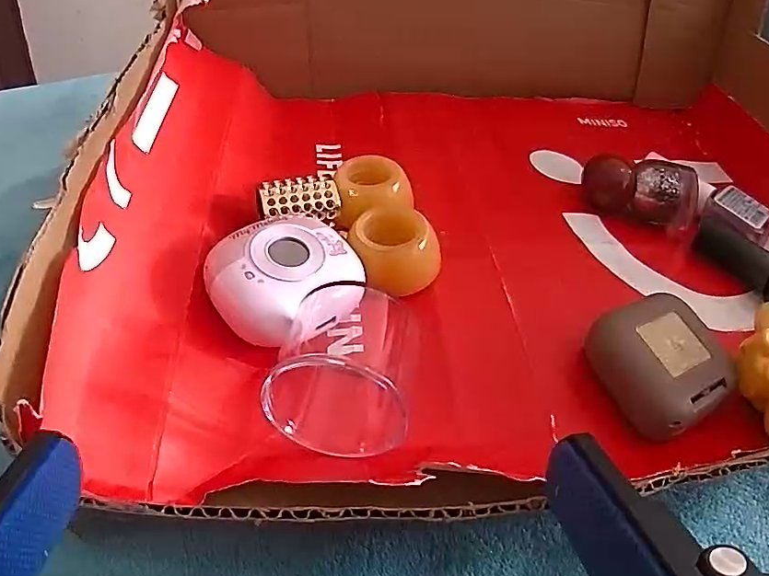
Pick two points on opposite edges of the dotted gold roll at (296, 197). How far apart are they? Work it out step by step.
Physical size ≈ 3.2 cm
Endpoints: (257, 197), (340, 197)
Size in pixels = 340 - 257 = 83 px
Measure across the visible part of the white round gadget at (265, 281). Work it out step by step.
Physical size ≈ 4.9 cm
Endpoints: (221, 317), (332, 229)
Size in pixels = √((332 - 221)² + (317 - 229)²) = 142 px
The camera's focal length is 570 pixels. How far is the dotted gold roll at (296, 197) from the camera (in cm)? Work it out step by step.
Distance from the camera = focal length · physical size / size in pixels = 570 · 3.2 / 83 = 22.0 cm
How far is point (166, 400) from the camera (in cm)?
15.8
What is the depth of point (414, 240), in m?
0.200
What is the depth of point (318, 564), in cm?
13.8
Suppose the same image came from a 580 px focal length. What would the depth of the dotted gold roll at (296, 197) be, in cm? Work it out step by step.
Distance from the camera = focal length · physical size / size in pixels = 580 · 3.2 / 83 = 22.4 cm
